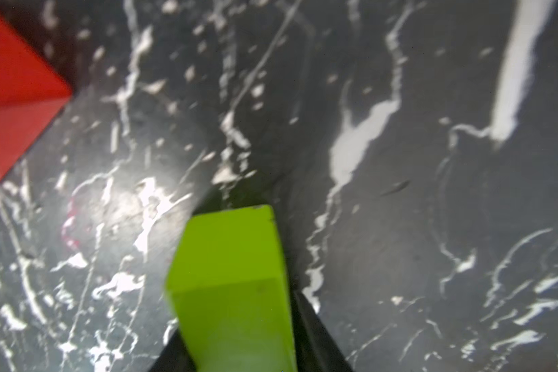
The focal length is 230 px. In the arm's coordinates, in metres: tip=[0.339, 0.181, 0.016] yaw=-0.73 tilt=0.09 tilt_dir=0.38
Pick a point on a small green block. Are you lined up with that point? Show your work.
Small green block: at (232, 273)
Spot straight below the gripper: (264, 299)
Offset right in the picture ~ -0.011 m
Offset up in the picture ~ 0.038 m
Picture right, in the arm's axes = (cos(yaw), sin(yaw)) = (cos(-0.73), sin(-0.73)) = (0.745, -0.667)
Picture up, in the arm's axes = (-sin(yaw), cos(yaw)) = (0.667, 0.745)
Move = offset right * picture right + offset up * picture up = -0.011 * (0.745, -0.667) + 0.038 * (0.667, 0.745) = (0.017, 0.036) m
Target = tip + move = (0.339, 0.181) + (0.017, 0.036) = (0.356, 0.217) m
Length of the move = sqrt(0.017**2 + 0.036**2) = 0.040 m
Lined up (within 0.02 m)? 0.040 >= 0.02, so no
